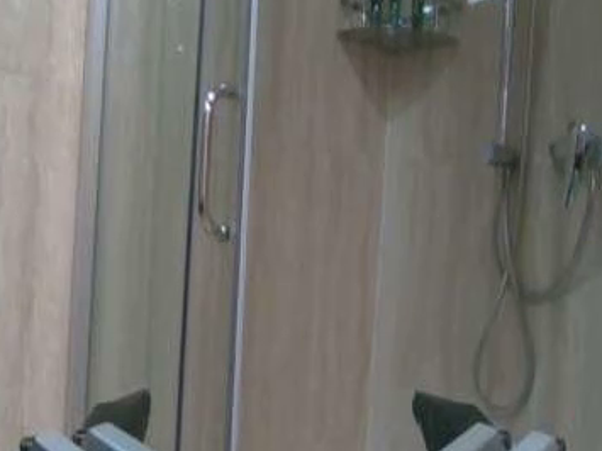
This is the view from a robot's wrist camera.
Question: From where this photo was taken, how far away is point (367, 21)? Roughly is fine. Don't use digits.
Answer: One hundred forty-three centimetres.

Question: I want to know how far point (51, 44) is from point (480, 375). Roughly is fine. Don't use digits.
Answer: One hundred four centimetres.

Question: Camera-wise, point (282, 236) or point (51, 44), which is closer?
Answer: Point (51, 44).

